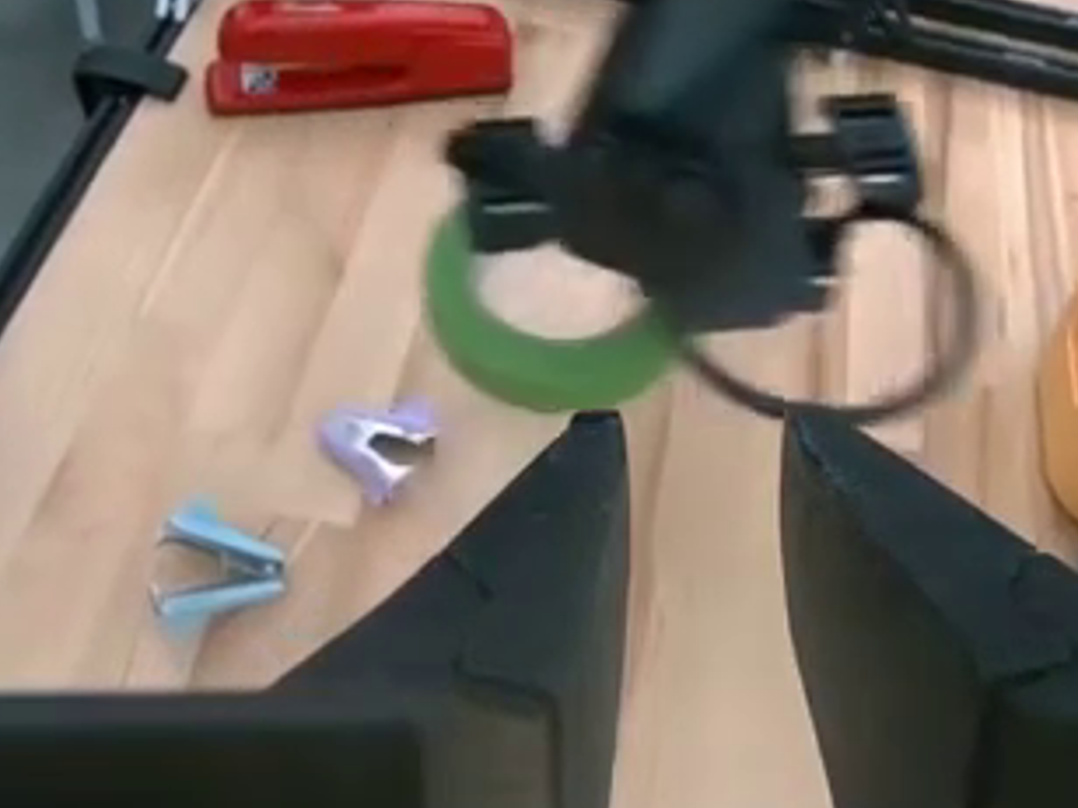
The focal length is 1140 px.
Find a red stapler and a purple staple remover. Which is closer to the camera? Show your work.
Red stapler: at (316, 50), depth ≈ 65.7 cm
Purple staple remover: at (355, 428), depth ≈ 54.7 cm
Comparison: 54.7 < 65.7
Closer: purple staple remover
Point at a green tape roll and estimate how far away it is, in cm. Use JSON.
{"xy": [558, 376], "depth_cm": 46.8}
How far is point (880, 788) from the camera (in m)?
0.080
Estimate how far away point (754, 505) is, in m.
0.564
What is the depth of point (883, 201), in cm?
43.7
